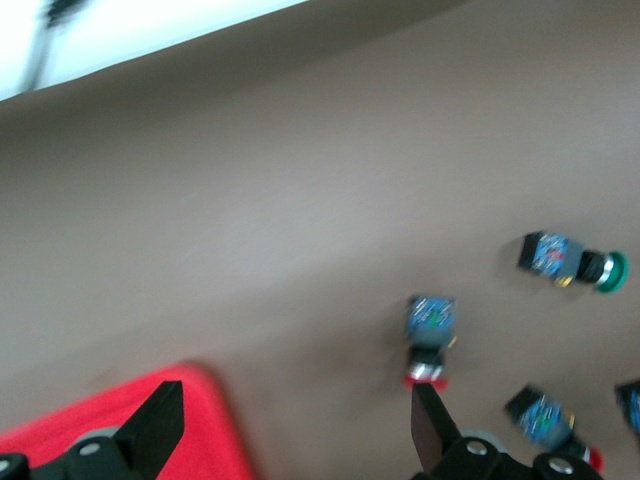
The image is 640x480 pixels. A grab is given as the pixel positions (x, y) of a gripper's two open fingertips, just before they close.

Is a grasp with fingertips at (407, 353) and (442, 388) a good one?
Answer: No

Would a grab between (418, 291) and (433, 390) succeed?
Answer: Yes

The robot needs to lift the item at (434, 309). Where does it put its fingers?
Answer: [[393, 336], [457, 342]]

